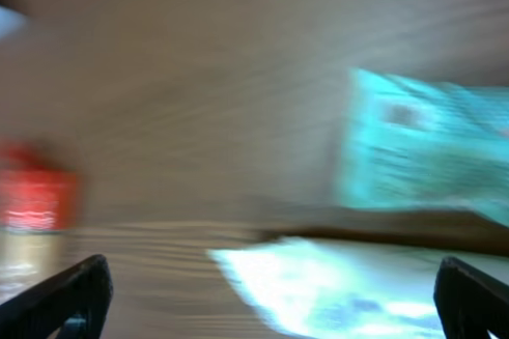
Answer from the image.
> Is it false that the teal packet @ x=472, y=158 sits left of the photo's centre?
yes
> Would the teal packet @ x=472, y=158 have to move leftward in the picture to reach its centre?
yes
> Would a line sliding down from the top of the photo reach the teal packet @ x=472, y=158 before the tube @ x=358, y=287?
yes
